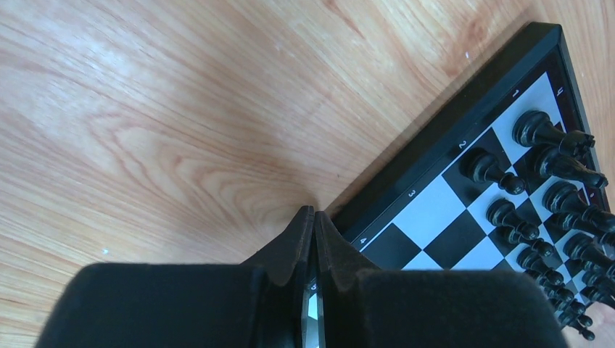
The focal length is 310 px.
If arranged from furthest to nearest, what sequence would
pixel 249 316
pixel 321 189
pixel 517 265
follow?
pixel 517 265 → pixel 321 189 → pixel 249 316

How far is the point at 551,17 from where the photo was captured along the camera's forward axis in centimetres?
14.6

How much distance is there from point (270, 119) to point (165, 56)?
0.042 metres

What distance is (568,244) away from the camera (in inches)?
8.59

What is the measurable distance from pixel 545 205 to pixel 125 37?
23.2cm

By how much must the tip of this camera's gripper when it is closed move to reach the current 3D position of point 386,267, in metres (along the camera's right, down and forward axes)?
(0.040, 0.030, 0.020)

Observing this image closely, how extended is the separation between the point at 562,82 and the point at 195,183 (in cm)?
18.0

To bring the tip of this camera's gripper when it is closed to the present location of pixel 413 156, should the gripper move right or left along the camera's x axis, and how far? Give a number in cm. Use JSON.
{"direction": "right", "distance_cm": 4.8}

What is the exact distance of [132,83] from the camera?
4.04 inches

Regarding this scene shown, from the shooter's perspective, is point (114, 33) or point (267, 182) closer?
point (114, 33)

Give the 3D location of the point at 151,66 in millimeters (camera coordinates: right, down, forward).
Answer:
(-53, -36, 102)

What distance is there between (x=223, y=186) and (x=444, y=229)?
0.395ft

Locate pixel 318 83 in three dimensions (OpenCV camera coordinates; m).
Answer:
(0.002, -0.037, 0.124)

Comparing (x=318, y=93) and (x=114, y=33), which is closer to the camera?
(x=114, y=33)

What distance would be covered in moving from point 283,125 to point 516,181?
117mm

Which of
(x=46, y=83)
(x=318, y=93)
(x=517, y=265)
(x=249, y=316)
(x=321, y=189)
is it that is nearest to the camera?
(x=249, y=316)

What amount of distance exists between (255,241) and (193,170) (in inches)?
1.82

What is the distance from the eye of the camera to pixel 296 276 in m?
0.083

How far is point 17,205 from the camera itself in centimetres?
10.8

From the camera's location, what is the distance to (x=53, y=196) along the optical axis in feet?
0.361

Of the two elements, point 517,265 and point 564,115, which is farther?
point 517,265

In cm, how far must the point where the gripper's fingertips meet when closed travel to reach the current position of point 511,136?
11.0

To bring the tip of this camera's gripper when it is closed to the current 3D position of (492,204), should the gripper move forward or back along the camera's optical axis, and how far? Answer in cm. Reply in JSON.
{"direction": "forward", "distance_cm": 2.8}

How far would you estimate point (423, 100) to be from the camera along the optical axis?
0.144 m

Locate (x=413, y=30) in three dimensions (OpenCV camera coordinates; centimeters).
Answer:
(4.1, -6.0, 12.6)

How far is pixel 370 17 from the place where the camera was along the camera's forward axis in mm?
118

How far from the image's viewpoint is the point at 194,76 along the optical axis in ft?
0.354
